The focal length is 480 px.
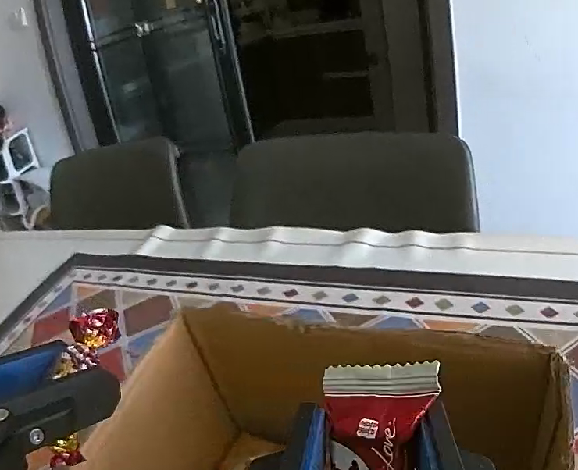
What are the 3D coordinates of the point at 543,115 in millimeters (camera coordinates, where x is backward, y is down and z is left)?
(-1131, -336, -662)

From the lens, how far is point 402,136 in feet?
2.137

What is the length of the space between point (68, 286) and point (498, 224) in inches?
46.17

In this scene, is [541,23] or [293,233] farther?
[541,23]

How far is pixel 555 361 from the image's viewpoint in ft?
0.666

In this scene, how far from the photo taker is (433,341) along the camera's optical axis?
234 millimetres

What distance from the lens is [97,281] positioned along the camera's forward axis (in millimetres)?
698

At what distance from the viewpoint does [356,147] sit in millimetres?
670

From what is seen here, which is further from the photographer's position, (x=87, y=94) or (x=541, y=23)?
(x=87, y=94)

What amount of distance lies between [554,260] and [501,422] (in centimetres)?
33.5

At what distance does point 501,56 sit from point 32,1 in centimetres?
177.9

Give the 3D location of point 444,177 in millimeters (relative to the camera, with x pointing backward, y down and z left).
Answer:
(-619, -80, -205)

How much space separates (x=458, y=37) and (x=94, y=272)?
1013 mm

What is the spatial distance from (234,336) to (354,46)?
10.526ft

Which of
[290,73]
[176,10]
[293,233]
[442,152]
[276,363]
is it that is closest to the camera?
[276,363]

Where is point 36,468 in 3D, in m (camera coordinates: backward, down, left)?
(-0.395, 0.221, 0.265)

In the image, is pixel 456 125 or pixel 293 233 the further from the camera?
pixel 456 125

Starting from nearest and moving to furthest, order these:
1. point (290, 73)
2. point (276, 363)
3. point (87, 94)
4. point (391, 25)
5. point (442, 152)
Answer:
1. point (276, 363)
2. point (442, 152)
3. point (391, 25)
4. point (87, 94)
5. point (290, 73)

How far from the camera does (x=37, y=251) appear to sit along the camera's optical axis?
34.31 inches

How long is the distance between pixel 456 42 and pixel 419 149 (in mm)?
681

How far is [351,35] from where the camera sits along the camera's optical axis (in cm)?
311.7

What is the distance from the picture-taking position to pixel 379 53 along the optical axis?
1497 millimetres

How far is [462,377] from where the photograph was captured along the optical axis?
0.236 meters
